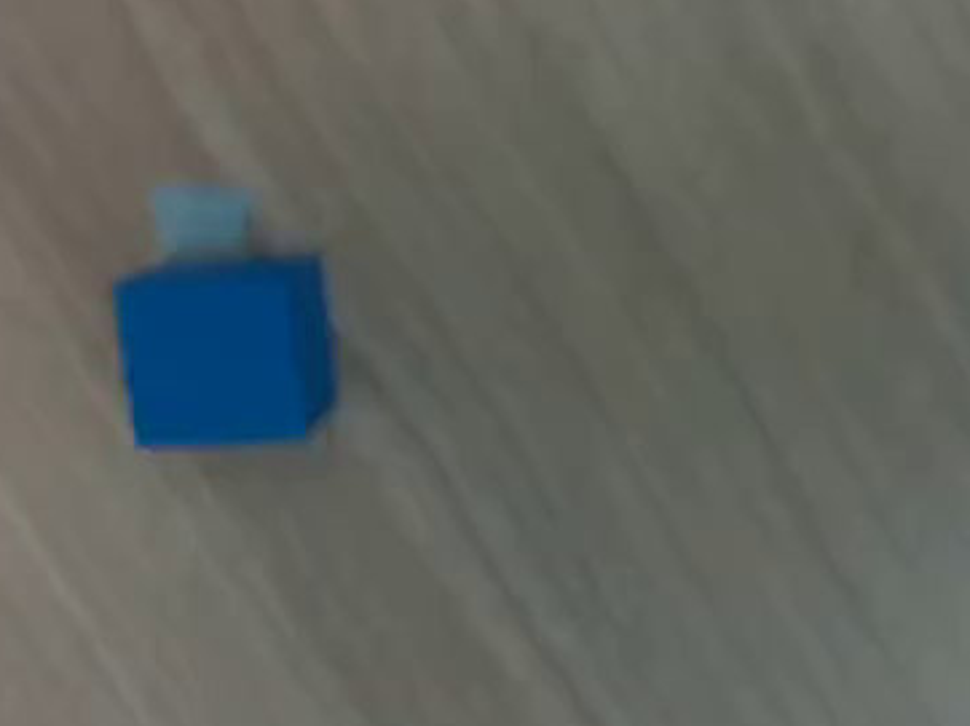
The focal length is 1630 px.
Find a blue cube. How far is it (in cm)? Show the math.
Location: (223, 336)
Opposite edges: (124, 359), (333, 344)
Span in pixels = √((333 − 124)² + (359 − 344)²) = 210 px
Physical span ≈ 3.3 cm
Distance from the camera = focal length × physical span ÷ span in pixels = 1630 × 3.3 ÷ 210 = 25.6 cm
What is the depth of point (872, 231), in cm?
26.5
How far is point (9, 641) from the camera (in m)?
0.279
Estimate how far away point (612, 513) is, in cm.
27.4
